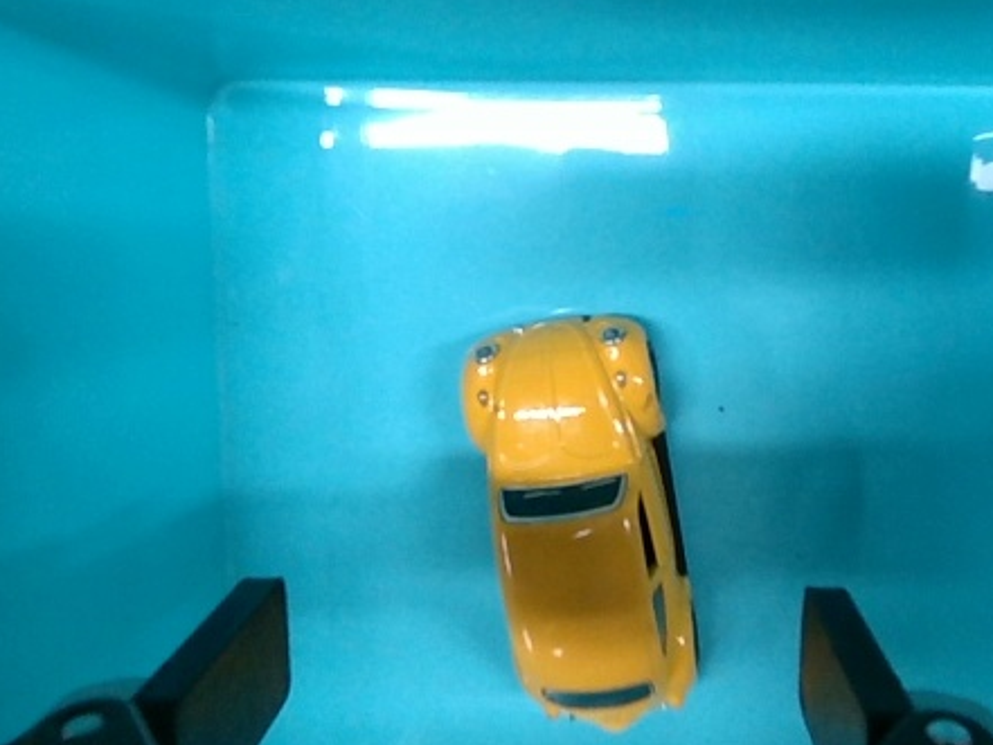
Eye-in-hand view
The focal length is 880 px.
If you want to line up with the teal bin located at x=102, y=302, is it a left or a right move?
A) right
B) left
B)
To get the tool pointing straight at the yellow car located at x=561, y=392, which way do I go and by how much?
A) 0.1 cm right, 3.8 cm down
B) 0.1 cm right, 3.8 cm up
B)
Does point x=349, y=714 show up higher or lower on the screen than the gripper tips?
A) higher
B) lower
B)
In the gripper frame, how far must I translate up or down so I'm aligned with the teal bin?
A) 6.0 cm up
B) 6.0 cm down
A)
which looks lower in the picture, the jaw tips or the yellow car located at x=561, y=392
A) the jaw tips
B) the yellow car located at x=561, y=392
A)
